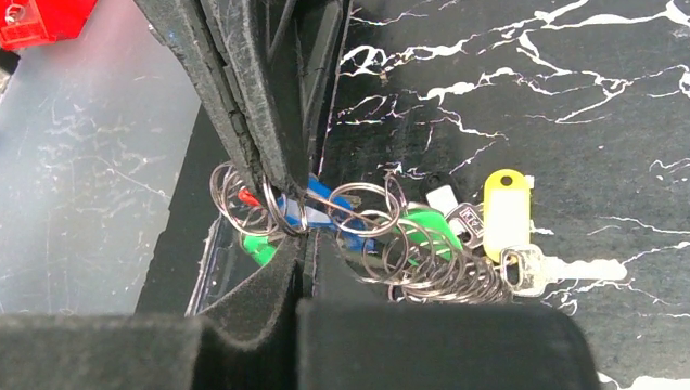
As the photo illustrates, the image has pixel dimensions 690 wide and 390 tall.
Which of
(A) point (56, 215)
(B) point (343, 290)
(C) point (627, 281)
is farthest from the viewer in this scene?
(A) point (56, 215)

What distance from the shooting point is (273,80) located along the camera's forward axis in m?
0.12

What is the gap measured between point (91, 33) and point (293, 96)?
21.15 inches

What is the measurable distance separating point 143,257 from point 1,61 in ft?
1.50

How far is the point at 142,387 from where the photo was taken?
3.0 centimetres

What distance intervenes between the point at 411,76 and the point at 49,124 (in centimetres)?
41.9

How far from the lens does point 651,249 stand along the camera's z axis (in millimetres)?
211

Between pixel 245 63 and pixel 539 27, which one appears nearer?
pixel 245 63

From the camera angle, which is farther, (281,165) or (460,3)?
(460,3)

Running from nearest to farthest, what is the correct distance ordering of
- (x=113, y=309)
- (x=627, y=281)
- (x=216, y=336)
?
1. (x=216, y=336)
2. (x=627, y=281)
3. (x=113, y=309)

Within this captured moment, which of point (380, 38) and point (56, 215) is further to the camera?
point (56, 215)

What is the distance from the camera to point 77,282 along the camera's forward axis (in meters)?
0.37

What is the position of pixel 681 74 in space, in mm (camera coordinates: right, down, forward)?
(169, -61, 235)

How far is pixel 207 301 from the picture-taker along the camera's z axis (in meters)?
0.31

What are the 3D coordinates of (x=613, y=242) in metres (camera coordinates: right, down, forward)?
(0.123, 0.022, 0.218)

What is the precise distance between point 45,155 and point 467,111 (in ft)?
1.43

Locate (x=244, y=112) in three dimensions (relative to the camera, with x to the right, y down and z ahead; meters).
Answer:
(-0.026, -0.021, 0.119)

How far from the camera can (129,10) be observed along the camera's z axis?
0.53 metres

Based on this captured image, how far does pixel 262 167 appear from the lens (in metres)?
0.13

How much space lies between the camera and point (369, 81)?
0.32 m

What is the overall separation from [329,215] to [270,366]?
9.9cm

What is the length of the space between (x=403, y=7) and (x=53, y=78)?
0.45 metres

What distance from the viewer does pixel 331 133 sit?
0.32 meters
